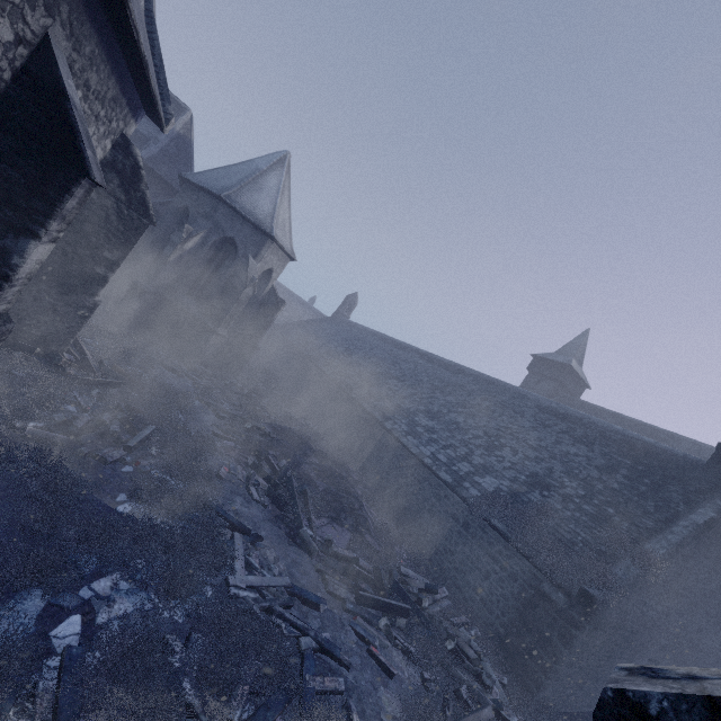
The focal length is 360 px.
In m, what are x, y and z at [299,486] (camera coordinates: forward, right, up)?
(11.28, -1.92, -3.93)

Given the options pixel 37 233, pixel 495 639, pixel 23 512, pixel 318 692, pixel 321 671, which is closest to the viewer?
pixel 37 233

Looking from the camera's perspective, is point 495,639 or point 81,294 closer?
point 81,294

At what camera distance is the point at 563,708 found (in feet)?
32.1

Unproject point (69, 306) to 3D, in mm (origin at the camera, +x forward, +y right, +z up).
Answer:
(9227, -7453, 1370)

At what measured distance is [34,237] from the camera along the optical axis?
4863 millimetres

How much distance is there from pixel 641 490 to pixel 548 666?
7149 millimetres

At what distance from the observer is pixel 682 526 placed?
35.5 feet

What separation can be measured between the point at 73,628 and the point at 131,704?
1229 millimetres

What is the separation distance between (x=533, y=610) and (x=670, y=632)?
6867mm

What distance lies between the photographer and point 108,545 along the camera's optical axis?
5.51 m

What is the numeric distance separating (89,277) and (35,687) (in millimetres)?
8611

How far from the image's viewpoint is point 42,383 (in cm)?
820

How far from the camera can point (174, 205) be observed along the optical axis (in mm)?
17188

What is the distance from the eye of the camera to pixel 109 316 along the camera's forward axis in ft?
51.6

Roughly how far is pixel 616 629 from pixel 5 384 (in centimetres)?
1632

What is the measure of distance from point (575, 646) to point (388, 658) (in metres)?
5.05

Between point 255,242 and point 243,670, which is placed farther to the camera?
point 255,242

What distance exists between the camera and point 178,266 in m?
16.4

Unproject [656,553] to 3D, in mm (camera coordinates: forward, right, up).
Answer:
(10031, 8229, -5376)

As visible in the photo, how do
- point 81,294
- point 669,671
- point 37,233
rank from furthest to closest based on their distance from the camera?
point 81,294 > point 37,233 > point 669,671

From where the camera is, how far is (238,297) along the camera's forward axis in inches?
672

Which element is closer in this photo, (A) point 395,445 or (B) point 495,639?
(B) point 495,639
